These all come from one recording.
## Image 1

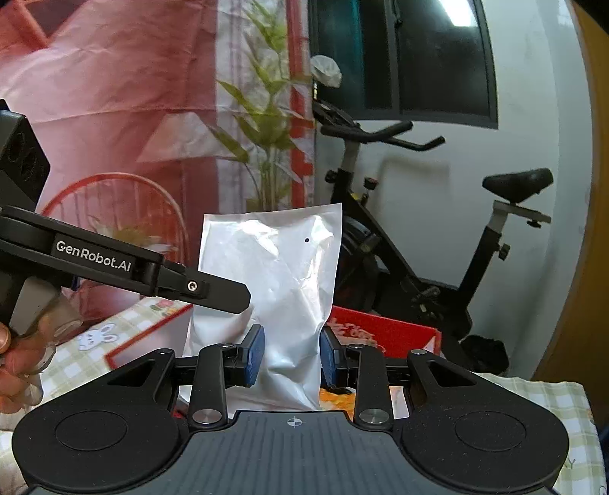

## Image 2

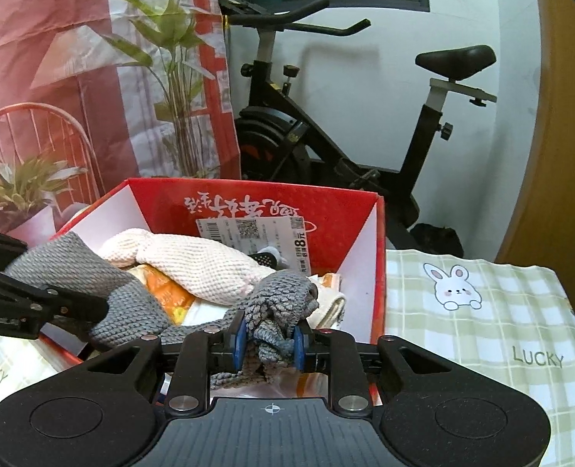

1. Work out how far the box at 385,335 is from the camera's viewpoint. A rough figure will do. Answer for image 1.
Close to 33 centimetres.
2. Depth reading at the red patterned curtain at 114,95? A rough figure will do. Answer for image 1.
About 46 centimetres from the camera.
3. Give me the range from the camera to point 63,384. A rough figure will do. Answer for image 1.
Estimated at 34 centimetres.
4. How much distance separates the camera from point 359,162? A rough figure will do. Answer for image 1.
It's 129 centimetres away.
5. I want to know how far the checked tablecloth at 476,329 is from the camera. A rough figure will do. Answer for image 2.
Roughly 27 centimetres from the viewpoint.
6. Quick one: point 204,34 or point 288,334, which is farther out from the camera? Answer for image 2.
The more distant is point 204,34.
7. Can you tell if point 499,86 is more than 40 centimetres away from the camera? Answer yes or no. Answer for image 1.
yes
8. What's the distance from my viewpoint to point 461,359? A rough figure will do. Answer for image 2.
I'd estimate 24 centimetres.
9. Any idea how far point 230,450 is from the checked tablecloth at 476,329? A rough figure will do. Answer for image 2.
33 centimetres or so.
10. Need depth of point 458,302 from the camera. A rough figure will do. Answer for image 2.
Somewhere near 31 centimetres.
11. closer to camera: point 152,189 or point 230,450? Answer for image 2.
Point 230,450 is in front.
